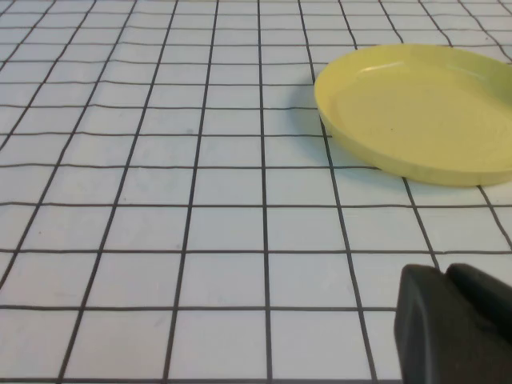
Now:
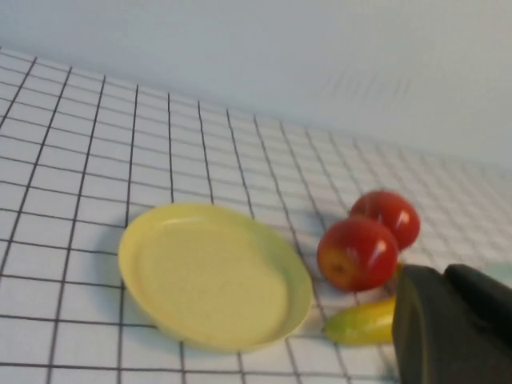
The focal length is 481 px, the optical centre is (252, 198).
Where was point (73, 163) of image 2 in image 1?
[246, 39]
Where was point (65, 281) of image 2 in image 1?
[264, 135]
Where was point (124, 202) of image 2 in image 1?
[307, 63]
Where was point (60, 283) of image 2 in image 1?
[260, 137]
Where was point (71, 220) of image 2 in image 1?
[258, 85]
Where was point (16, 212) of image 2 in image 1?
[203, 85]
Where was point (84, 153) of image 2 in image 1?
[255, 29]
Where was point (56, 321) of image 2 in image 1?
[263, 168]
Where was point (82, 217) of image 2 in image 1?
[268, 81]
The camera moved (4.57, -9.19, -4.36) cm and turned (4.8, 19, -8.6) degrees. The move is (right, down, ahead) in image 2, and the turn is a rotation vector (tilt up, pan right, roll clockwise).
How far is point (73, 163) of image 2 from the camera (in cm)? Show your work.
Same point in image 1: (246, 39)
Lens distortion: small
Corrected for the turn = (246, 39) rotated by (-4.8, -19, 8.6) degrees = (105, 64)
Disparity in y = 64 - 163 = -99 px
Pixels from centre = 64 - 198 = -134 px
Depth = (focal length · move down - pixels from centre · move ahead) / disparity = (481 · (-9.19) - (-134) · (-4.36)) / (-99) = (-4420.39 - 584.24) / (-99) = -5004.63 / (-99) = 50.6 cm
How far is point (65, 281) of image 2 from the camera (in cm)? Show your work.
Same point in image 1: (264, 135)
Lens distortion: small
Corrected for the turn = (264, 135) rotated by (-4.8, -19, 8.6) degrees = (108, 164)
Disparity in y = 164 - 281 = -117 px
Pixels from centre = 164 - 198 = -34 px
Depth = (focal length · move down - pixels from centre · move ahead) / disparity = (481 · (-9.19) - (-34) · (-4.36)) / (-117) = (-4420.39 - 148.24) / (-117) = -4568.63 / (-117) = 39.0 cm
